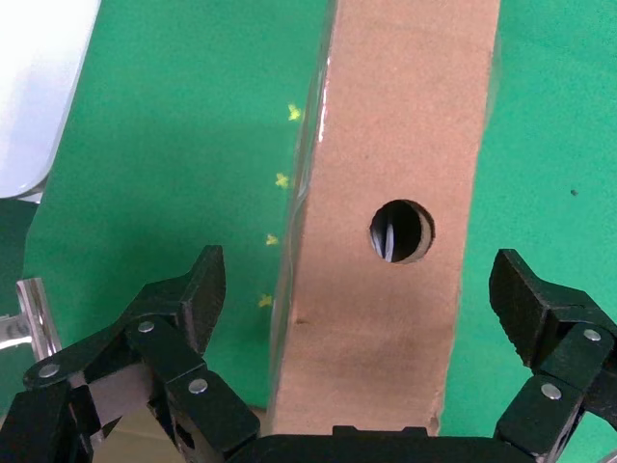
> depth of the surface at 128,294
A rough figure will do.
37 cm
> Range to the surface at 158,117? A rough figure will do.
37 cm
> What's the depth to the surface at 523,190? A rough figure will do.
37 cm
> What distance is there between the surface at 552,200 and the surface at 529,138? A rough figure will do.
6 cm
